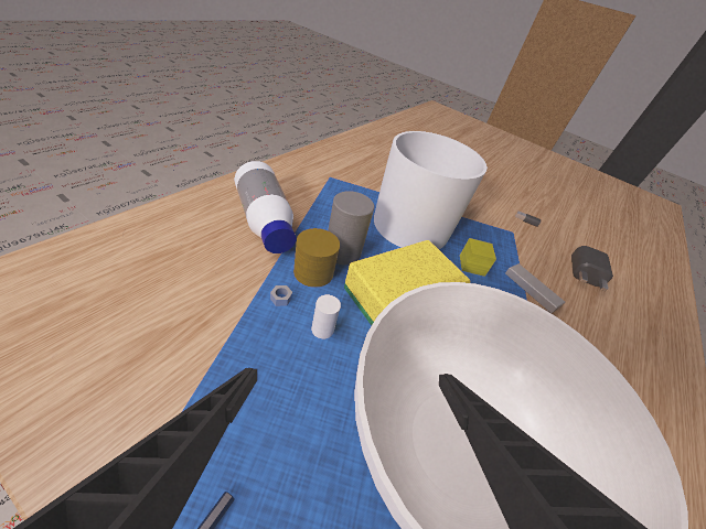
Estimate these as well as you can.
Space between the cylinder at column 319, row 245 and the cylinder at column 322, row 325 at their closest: 0.036 m
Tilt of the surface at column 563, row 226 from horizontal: 0 deg
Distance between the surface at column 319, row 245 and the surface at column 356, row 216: 0.041 m
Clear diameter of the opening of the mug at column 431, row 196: 0.092 m
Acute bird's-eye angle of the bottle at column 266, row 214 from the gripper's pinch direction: 65 deg
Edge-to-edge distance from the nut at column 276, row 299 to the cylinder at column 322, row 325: 0.028 m
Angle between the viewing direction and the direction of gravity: 47 deg
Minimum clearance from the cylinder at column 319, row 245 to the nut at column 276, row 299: 0.017 m
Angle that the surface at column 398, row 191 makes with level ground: 89 deg
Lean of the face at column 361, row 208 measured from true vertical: 89 deg
